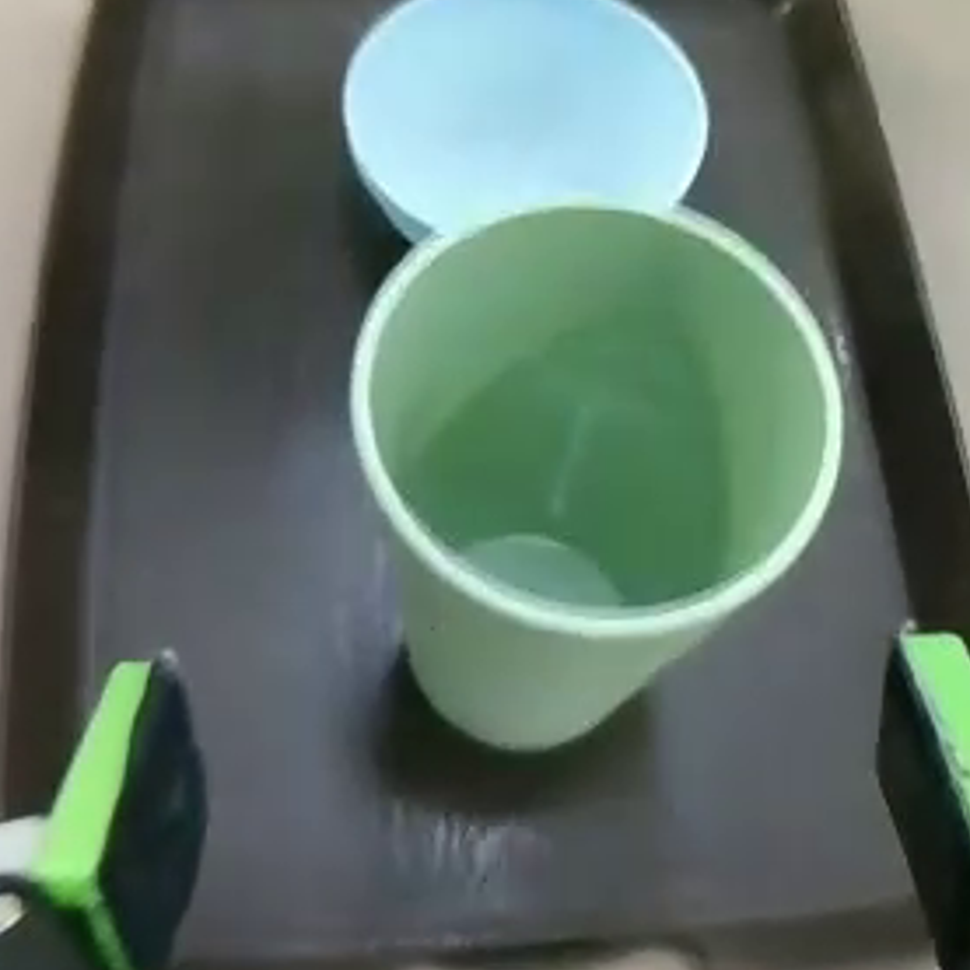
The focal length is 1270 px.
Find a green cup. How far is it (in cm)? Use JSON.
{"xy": [597, 397], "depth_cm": 30.1}
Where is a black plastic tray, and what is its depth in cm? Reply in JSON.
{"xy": [201, 520], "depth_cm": 36.0}
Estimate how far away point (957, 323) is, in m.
0.449
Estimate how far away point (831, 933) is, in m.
0.327
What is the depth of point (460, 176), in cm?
37.5
